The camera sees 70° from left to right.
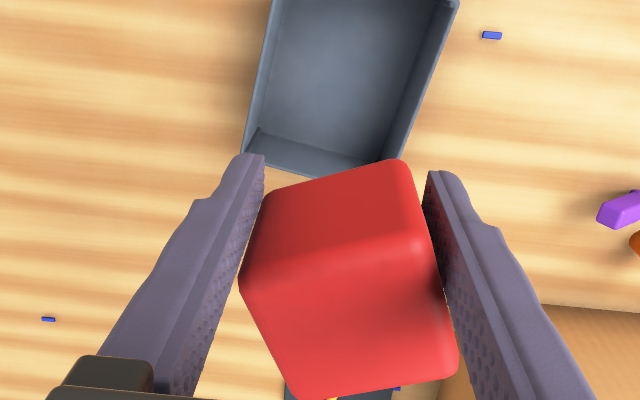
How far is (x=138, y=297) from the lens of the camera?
0.302ft

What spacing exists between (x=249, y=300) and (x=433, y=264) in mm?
51

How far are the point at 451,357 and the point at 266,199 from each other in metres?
0.078

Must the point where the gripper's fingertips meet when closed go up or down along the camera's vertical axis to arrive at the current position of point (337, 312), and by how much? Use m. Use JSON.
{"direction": "down", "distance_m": 0.037}

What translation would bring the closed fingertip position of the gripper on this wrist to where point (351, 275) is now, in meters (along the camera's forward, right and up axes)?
(-0.048, -0.001, -0.026)

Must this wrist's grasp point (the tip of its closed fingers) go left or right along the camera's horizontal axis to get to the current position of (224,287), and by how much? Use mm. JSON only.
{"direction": "left", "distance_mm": 32}

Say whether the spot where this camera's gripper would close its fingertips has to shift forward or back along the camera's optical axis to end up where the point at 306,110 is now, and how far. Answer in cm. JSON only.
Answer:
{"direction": "forward", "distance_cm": 20.0}

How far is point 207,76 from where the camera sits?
36.3 cm

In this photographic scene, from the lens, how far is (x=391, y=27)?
13.21 inches

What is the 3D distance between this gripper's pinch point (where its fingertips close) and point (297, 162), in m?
0.180

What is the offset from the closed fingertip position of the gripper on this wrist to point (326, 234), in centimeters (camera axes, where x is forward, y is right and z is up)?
(-4.0, -0.7, -1.6)

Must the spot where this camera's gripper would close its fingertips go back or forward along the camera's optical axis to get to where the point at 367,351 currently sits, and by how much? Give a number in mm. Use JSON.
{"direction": "back", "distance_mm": 35}

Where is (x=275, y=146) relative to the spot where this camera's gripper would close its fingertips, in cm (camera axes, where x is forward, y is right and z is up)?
(19.1, -4.4, 3.6)

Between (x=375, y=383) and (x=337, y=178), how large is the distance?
6.6 cm

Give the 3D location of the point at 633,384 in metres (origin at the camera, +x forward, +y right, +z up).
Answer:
(0.365, 0.249, -0.147)

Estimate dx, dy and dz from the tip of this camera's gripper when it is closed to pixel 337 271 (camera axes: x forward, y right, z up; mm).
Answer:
(-48, -4, -25)

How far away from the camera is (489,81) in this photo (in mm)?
354

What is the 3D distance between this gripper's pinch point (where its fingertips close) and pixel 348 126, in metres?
0.211

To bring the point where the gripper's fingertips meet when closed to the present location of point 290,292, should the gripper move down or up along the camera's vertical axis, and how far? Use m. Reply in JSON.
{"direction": "down", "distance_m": 0.031}

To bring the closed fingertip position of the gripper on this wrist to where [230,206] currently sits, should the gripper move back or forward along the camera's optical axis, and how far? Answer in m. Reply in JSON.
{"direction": "back", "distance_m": 0.039}
